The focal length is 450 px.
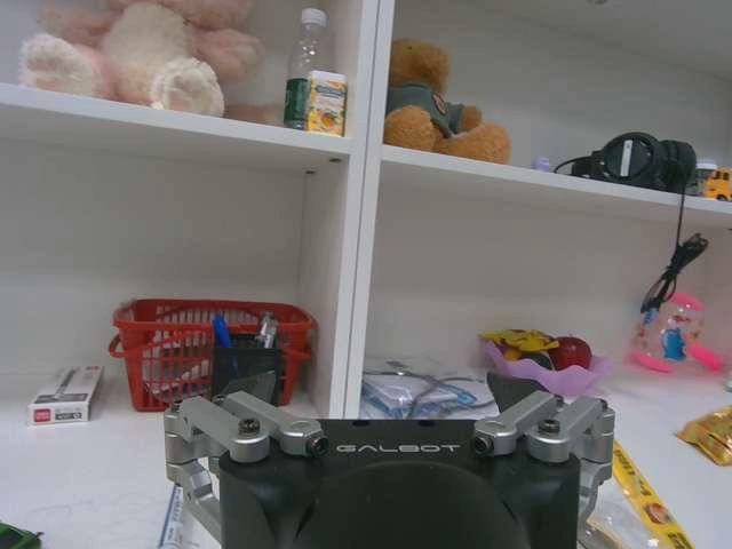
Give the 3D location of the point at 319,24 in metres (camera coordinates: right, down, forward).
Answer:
(-0.052, -0.331, 0.578)

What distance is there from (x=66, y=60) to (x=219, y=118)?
153 mm

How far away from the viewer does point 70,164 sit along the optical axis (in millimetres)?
623

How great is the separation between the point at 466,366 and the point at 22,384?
0.72 meters

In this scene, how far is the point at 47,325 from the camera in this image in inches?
25.08

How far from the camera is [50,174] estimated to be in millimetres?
617

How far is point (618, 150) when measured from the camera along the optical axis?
0.72 metres

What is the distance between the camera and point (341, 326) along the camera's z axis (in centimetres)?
52.9

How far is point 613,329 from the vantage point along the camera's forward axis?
1.00 metres

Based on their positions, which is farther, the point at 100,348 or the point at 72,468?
the point at 100,348

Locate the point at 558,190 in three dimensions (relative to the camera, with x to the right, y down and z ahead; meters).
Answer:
(0.284, -0.126, 0.637)

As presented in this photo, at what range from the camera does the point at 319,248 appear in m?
0.62

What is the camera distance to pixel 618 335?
100.2 centimetres

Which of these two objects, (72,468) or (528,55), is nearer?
(72,468)

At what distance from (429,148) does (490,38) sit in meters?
0.40

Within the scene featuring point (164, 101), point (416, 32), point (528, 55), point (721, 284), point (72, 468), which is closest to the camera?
point (72, 468)

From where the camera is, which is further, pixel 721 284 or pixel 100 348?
pixel 721 284

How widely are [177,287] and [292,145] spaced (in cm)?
33.0

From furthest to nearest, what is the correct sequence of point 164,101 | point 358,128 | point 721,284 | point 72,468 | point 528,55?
point 721,284
point 528,55
point 358,128
point 164,101
point 72,468

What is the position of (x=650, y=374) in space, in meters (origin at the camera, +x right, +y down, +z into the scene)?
(0.611, 0.202, 0.932)

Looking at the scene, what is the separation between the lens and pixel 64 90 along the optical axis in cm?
44.6

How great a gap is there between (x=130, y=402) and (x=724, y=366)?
47.35 inches

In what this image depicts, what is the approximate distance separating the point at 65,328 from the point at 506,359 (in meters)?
0.71
